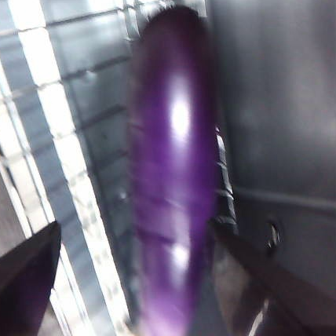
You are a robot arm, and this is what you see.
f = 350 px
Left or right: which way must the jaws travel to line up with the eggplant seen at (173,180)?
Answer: right
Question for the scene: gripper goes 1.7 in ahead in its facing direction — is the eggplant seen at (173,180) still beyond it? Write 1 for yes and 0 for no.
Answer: 0
